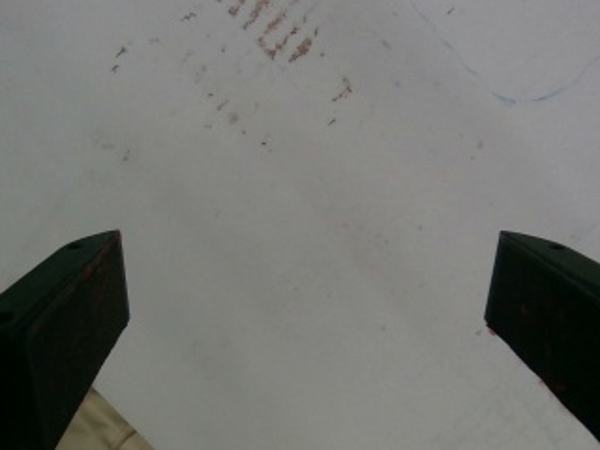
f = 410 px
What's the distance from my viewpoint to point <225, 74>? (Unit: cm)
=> 24.0
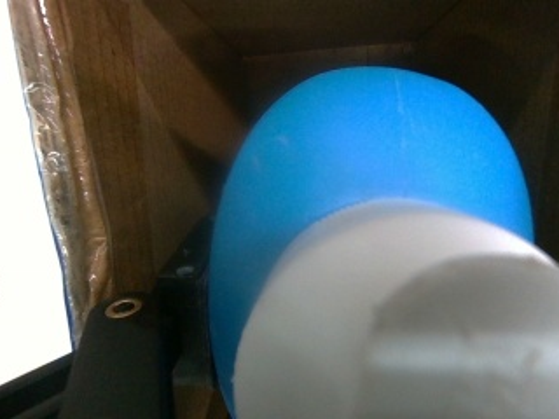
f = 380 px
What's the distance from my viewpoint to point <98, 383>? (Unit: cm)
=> 5.3
